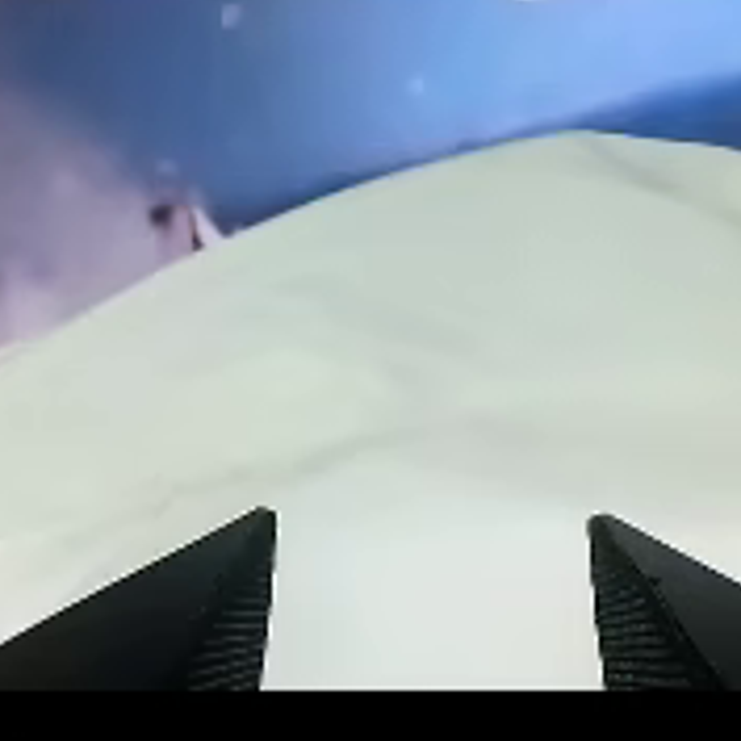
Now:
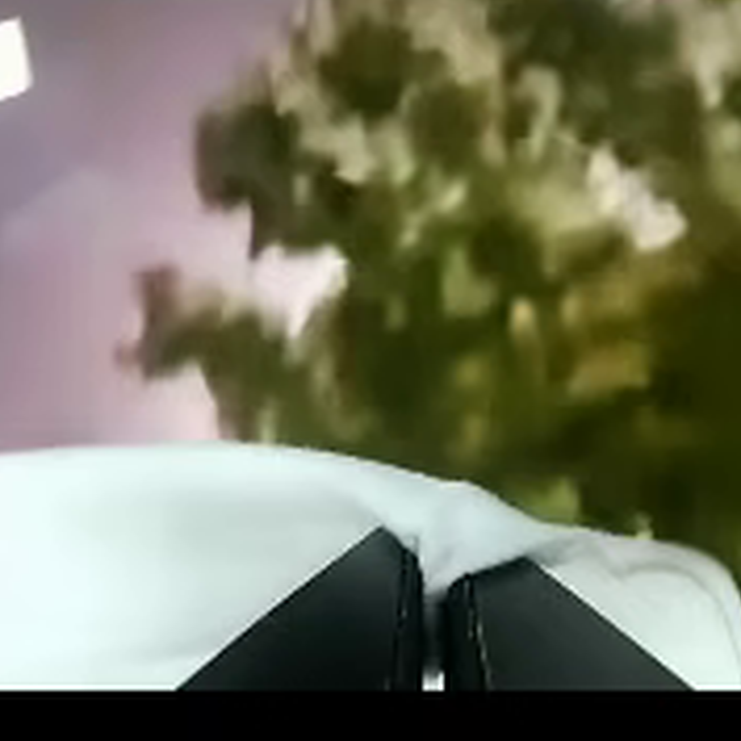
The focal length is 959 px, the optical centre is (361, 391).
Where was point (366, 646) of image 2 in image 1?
on the gripper
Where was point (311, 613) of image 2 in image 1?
on the gripper
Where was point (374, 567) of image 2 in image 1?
on the gripper
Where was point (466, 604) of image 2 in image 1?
on the gripper
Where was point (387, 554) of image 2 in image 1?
on the gripper
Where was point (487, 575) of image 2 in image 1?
on the gripper
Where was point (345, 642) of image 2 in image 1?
on the gripper
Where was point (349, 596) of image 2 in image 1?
on the gripper
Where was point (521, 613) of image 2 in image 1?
on the gripper
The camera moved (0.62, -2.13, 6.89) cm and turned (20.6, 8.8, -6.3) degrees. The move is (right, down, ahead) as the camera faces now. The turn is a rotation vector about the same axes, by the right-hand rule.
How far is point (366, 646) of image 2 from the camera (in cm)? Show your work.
Same point in image 1: it moves with the camera, so can't triangulate
Estimated depth ~ 10.9 cm
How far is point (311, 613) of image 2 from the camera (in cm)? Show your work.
Same point in image 1: it moves with the camera, so can't triangulate
Estimated depth ~ 11.8 cm
